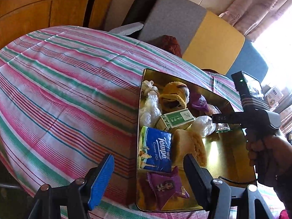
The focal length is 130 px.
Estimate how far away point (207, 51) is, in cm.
80.3
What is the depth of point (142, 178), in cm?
16.2
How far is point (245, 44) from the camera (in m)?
0.683
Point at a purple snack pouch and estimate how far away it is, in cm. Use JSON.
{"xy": [166, 186], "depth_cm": 15.5}
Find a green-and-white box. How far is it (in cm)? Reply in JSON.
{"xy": [176, 118], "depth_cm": 23.3}
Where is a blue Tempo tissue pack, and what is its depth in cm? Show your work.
Pixel: (155, 153)
Edge pixels: (138, 148), (171, 151)
Apparent span = sqrt((171 - 138)**2 + (151 - 148)**2) = 33 px
Real span ~ 5.1 cm
Depth = focal length * real span / apparent span = 130 * 5.1 / 33 = 20.1 cm
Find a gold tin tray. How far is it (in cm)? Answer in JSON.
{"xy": [231, 159], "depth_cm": 27.5}
